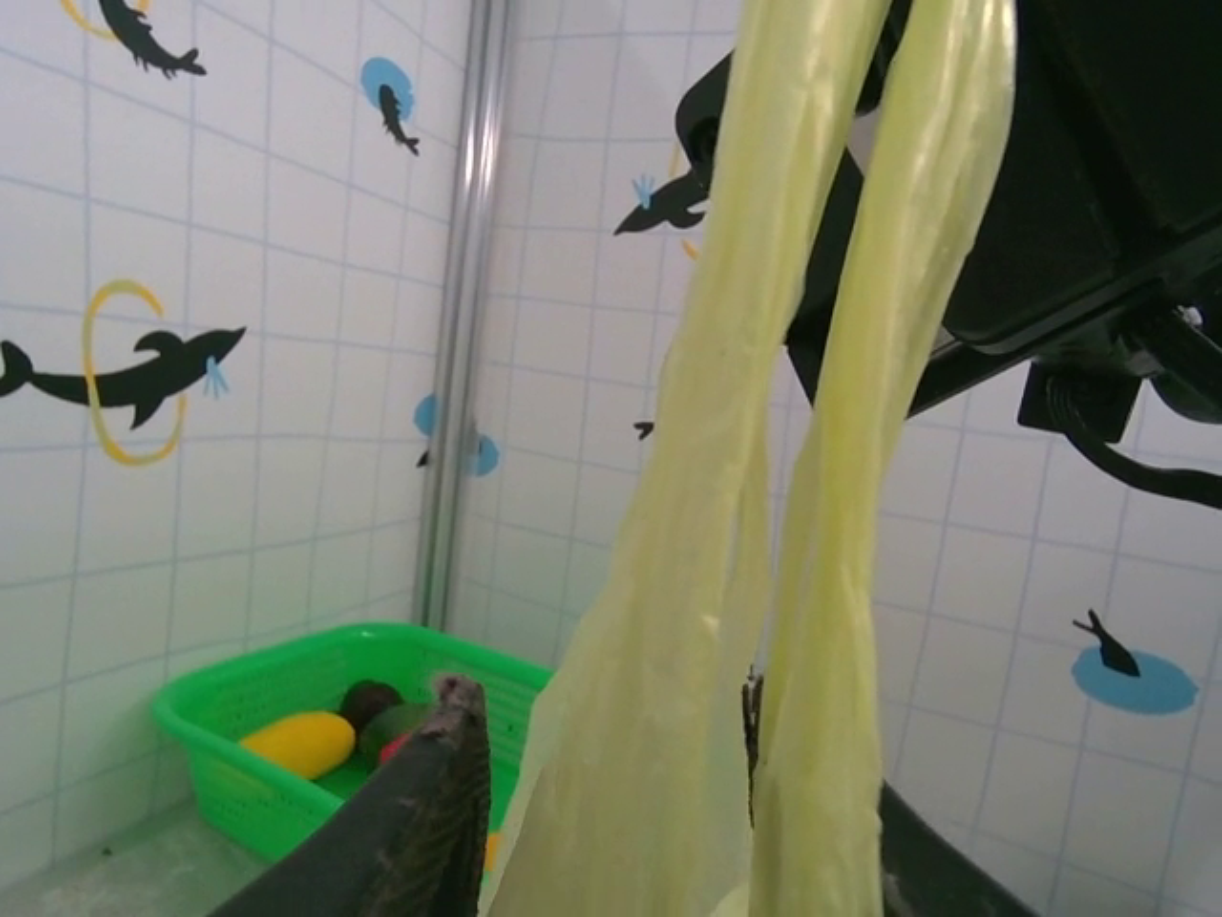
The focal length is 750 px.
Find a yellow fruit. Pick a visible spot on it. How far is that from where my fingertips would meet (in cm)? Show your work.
Where the fingertips would meet: at (619, 719), depth ≈ 9.6 cm
Yellow fruit: at (308, 744), depth ≈ 60.1 cm
Ahead = object depth − fingertip depth = 60.1 − 9.6 = 50.5 cm
Right of the fingertips ≈ -24.5 cm
Down from the fingertips ≈ 19.5 cm
Straight-line distance = √(ahead² + right² + down²) = √(50.5² + (-24.5)² + 19.5²) = 59.4 cm
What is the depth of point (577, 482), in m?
0.793
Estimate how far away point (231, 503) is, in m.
0.612
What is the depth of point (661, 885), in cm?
7.4
